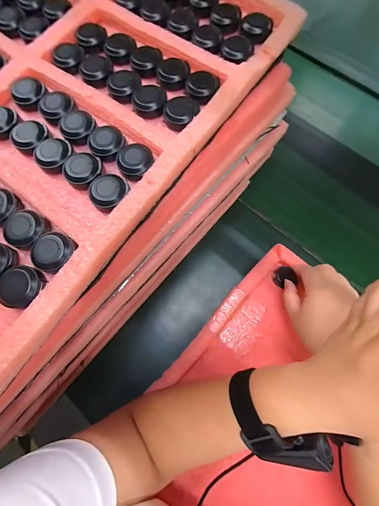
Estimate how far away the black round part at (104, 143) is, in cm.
20.8
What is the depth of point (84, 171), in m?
0.195
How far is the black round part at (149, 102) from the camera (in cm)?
22.1
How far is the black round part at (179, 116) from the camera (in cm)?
21.6
